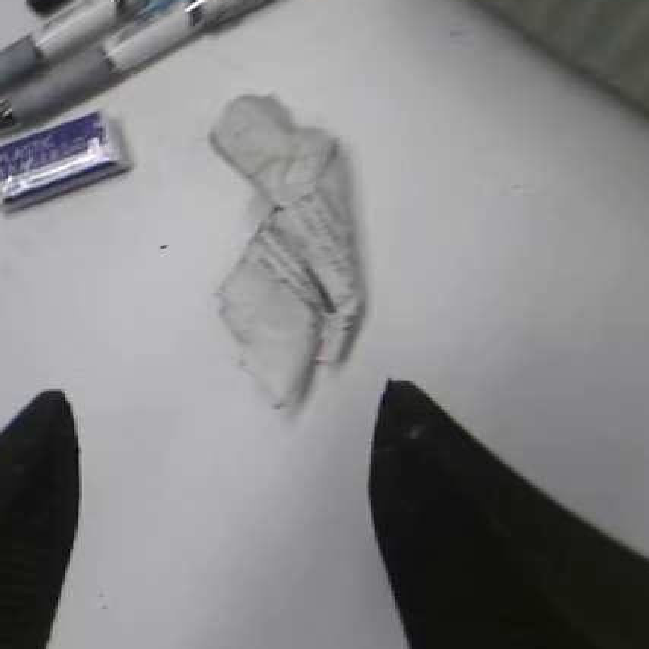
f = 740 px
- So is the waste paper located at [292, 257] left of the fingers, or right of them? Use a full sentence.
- The waste paper located at [292, 257] is positioned to the gripper's right.
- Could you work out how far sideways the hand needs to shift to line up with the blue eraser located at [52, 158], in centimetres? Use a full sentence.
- Compared with the fingertips, the blue eraser located at [52, 158] sits off to the side by 5.6 cm left.
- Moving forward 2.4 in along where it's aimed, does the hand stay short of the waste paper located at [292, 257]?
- yes
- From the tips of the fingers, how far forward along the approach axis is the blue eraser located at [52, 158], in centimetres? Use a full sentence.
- Only counting the approach direction, the blue eraser located at [52, 158] is forward of the fingertip plane by 14.9 cm.
